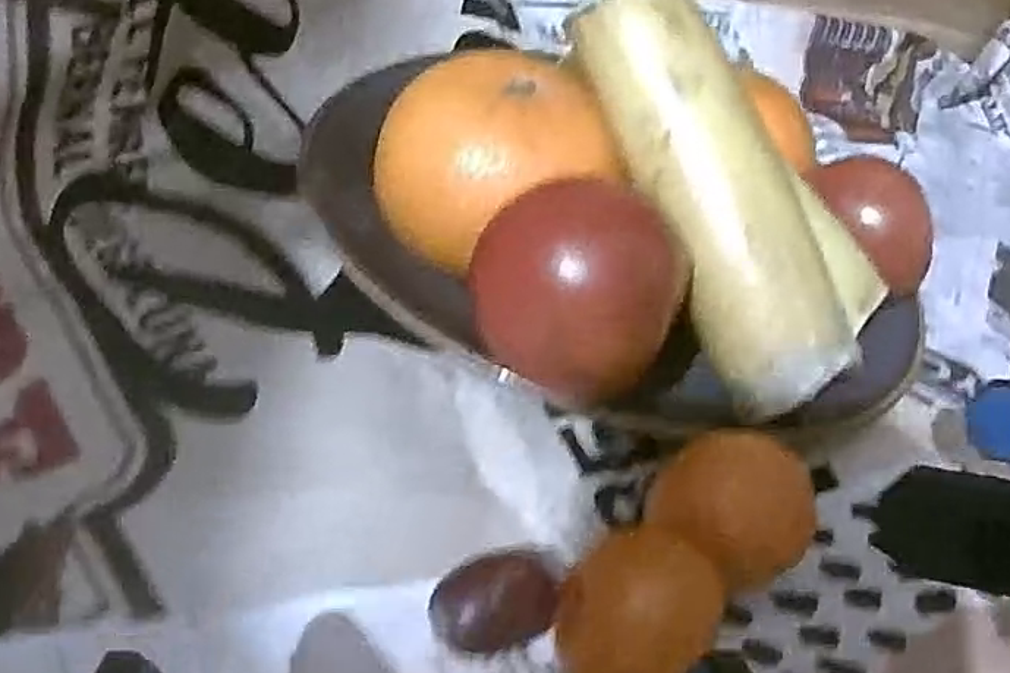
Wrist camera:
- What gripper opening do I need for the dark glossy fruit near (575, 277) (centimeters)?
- That'd be about 4.2 cm.
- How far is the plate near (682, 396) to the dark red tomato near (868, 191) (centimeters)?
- Roughly 10.0 cm in a straight line.
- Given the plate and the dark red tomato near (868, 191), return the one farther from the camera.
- The dark red tomato, by depth.
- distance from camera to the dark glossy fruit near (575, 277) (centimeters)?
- The dark glossy fruit near (575, 277) sits about 16.7 cm away.
